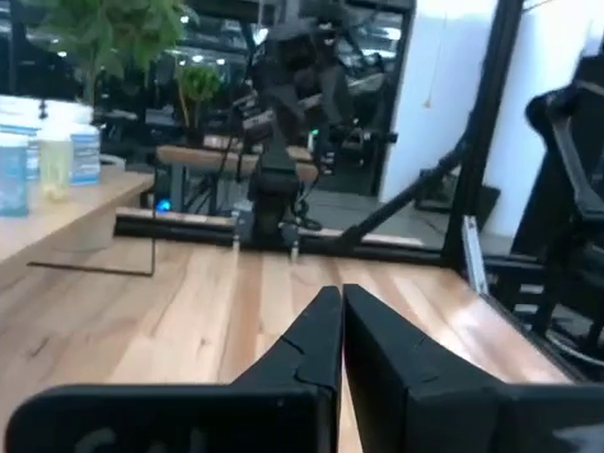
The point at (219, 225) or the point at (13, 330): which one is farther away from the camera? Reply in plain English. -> My answer is the point at (219, 225).
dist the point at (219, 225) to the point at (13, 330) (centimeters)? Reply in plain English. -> About 42.4 centimeters.
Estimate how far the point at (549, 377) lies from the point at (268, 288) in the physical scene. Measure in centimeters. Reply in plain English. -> Roughly 37.2 centimeters.
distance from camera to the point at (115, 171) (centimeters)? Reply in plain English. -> Approximately 54.7 centimeters.
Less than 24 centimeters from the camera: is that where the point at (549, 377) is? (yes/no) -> No.
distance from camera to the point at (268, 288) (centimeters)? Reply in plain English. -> Close to 60.7 centimeters.
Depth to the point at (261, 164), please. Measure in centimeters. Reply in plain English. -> Around 72.3 centimeters.
